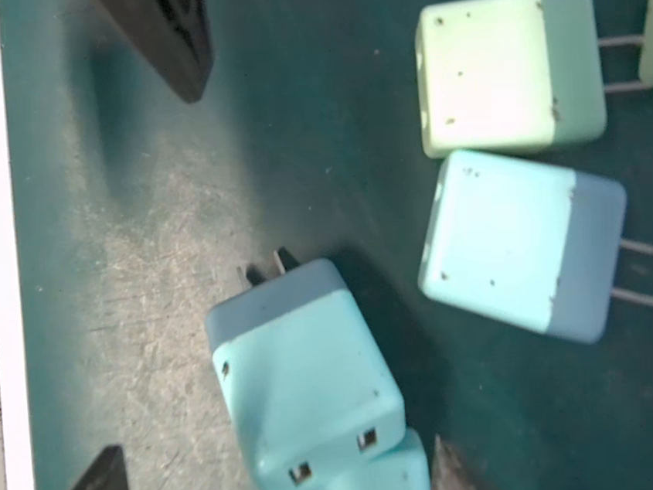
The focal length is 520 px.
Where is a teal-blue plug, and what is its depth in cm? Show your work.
Location: (312, 396)
Opposite edges: (229, 413), (375, 343)
Apparent size = sqrt((375 - 229)^2 + (413 - 343)^2) = 162 px
True size ≈ 4.0 cm
Distance = focal length * true size / apparent size = 520 * 4.0 / 162 = 12.8 cm
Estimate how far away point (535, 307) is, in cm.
13.7
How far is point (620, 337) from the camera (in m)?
0.15
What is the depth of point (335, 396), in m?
0.13
